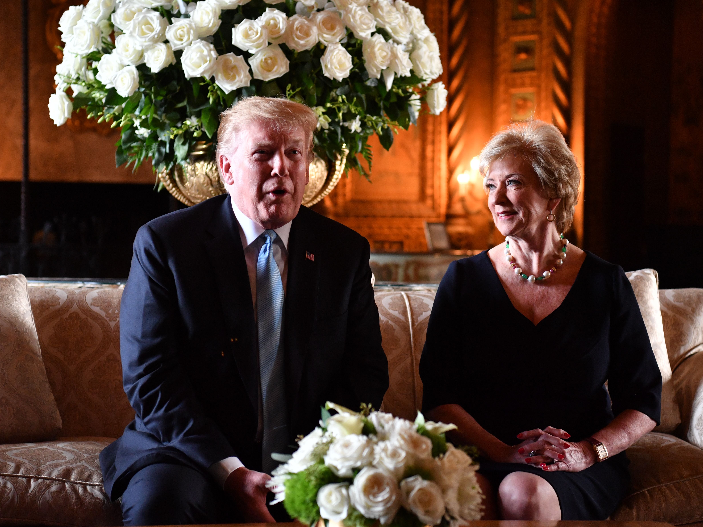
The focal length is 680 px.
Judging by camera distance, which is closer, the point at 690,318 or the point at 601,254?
the point at 690,318

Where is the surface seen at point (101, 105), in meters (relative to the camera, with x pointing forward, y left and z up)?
(2.15, 0.79, 0.50)

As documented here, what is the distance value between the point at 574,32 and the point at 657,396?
742cm

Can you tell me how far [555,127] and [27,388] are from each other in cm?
181

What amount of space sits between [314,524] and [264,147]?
96 centimetres

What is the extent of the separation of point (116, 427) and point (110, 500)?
508 mm

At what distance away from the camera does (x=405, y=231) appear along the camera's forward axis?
29.1ft

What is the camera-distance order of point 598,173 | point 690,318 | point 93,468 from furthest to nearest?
point 598,173 > point 690,318 > point 93,468

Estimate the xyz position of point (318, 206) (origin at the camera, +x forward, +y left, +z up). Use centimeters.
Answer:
(870, 42, 73)

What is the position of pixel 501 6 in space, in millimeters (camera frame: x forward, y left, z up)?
(8719, -1905, 3273)

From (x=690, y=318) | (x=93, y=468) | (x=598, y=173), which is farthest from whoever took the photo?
(x=598, y=173)

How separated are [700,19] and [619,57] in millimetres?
1726

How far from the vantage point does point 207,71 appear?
6.03 feet

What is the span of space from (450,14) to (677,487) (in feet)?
26.0

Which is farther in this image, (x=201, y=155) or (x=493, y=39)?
(x=493, y=39)

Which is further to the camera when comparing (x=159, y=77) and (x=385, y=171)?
(x=385, y=171)

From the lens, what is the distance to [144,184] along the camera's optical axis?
806 centimetres

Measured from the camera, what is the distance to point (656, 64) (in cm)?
955

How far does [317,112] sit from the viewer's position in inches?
82.0

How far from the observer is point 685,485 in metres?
1.94

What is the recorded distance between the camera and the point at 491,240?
8789 millimetres

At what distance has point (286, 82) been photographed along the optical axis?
1989mm

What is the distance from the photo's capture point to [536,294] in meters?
2.03
